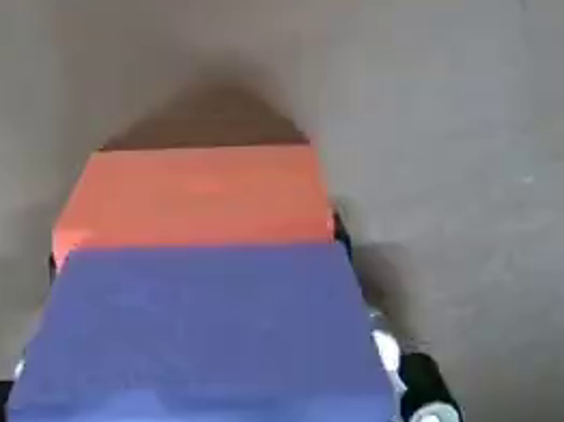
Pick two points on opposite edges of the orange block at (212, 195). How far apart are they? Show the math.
Actual size ≈ 6.3 cm
Endpoints: (66, 209), (323, 186)
Size in pixels = √((323 - 66)² + (209 - 186)²) = 258 px
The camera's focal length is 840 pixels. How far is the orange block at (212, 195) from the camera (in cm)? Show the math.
Depth = focal length · actual size / size in pixels = 840 · 6.3 / 258 = 20.5 cm
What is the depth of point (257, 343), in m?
0.13
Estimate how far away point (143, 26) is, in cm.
22.3
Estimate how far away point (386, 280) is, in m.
0.25
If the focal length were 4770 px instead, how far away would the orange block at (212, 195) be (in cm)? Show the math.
Depth = focal length · actual size / size in pixels = 4770 · 6.3 / 258 = 116.5 cm
